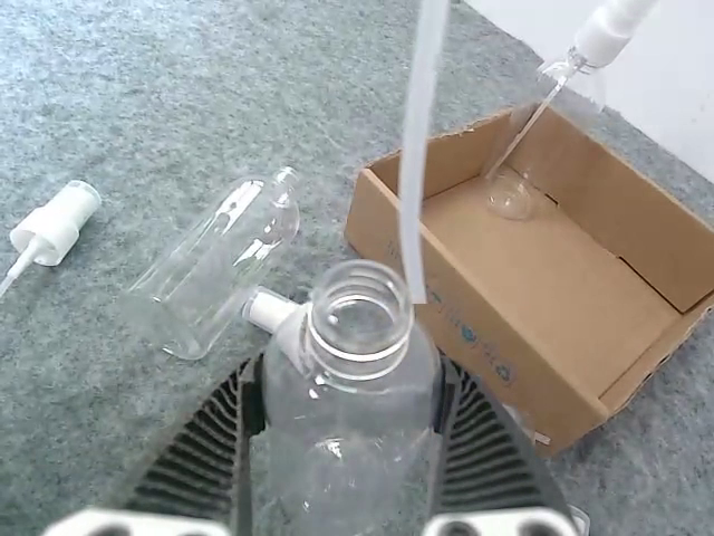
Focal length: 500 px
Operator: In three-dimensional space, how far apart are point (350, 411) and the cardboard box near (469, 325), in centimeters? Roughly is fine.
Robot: Point (350, 411) and the cardboard box near (469, 325) sit about 13 centimeters from each other.
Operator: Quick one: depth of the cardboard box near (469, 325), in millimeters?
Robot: The z-distance from the camera to the cardboard box near (469, 325) is 231 millimeters.
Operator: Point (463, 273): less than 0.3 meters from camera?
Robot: Yes.
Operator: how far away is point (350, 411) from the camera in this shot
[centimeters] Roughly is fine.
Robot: Seen from the camera, point (350, 411) lies at a depth of 12 centimeters.
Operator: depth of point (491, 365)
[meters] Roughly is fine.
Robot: In this image, the depth of point (491, 365) is roughly 0.23 meters.
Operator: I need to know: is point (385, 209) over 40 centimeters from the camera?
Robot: No.
